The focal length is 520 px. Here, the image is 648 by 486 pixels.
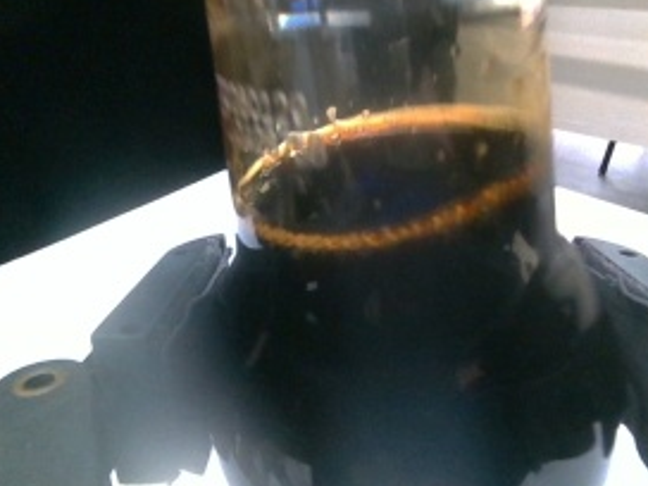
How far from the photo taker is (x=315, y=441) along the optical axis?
68 mm

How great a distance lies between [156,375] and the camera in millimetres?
71

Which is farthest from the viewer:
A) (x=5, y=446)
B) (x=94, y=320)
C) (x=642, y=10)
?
(x=642, y=10)

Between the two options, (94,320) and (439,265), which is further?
(94,320)

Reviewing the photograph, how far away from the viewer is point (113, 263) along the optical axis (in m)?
0.408

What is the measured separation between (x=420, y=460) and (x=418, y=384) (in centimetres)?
1.0

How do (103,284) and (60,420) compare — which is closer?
(60,420)

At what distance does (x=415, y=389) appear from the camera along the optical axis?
66 millimetres

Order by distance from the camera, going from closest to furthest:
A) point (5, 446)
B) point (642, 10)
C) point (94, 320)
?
point (5, 446)
point (94, 320)
point (642, 10)

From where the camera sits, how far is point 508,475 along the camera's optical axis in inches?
2.68

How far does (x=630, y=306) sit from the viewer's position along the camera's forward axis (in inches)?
3.04

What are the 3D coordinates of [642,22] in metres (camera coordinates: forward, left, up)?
(1.145, -0.733, 0.507)

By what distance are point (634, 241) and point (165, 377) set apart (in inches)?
15.20

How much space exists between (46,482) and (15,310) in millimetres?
373

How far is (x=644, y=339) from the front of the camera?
75 millimetres

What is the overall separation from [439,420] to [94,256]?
406mm

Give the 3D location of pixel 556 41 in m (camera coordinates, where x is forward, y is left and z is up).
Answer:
(1.308, -0.605, 0.523)

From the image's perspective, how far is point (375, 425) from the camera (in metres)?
0.067

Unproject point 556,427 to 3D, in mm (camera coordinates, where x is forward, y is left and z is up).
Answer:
(69, -32, -25)

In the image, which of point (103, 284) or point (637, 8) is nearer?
point (103, 284)

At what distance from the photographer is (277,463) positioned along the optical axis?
7.1 cm
